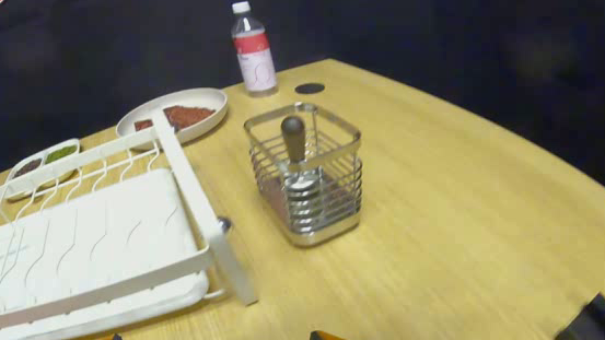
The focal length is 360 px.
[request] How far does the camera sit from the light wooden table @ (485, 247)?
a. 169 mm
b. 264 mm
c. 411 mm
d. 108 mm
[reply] b
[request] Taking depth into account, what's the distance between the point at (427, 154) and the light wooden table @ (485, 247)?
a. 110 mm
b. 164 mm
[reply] b
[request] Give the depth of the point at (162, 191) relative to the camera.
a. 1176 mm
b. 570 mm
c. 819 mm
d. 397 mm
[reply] d
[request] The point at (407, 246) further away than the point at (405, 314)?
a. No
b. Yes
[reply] b
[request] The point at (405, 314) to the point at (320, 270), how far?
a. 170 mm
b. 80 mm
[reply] b
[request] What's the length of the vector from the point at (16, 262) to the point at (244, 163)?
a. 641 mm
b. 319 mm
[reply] b
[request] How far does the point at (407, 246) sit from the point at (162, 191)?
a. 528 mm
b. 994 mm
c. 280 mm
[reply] c
